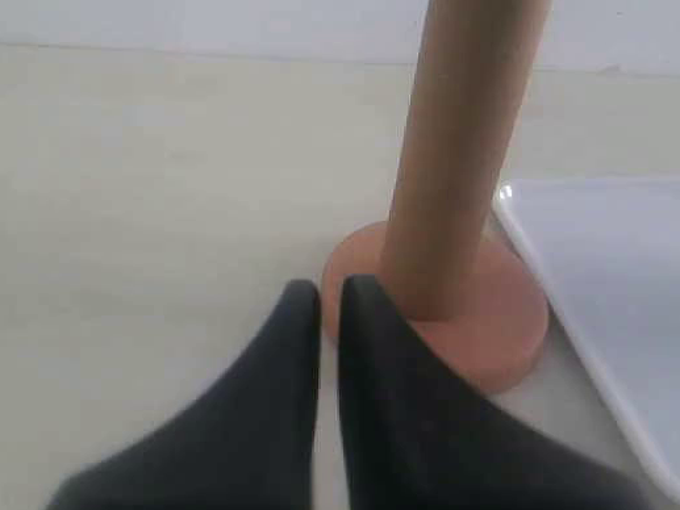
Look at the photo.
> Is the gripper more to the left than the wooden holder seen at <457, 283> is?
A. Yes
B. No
A
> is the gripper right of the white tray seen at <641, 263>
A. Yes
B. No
B
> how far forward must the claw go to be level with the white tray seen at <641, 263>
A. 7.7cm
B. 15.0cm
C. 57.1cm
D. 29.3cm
D
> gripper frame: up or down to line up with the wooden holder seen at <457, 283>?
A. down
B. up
A
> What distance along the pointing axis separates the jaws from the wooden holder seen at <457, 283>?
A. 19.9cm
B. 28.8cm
A
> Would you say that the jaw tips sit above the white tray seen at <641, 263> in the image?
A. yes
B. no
B
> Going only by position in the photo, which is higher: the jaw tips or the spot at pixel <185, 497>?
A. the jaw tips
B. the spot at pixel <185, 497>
A
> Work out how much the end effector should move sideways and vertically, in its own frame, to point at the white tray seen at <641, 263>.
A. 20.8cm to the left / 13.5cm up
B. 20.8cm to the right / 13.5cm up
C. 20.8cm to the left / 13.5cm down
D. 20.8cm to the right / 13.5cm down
D
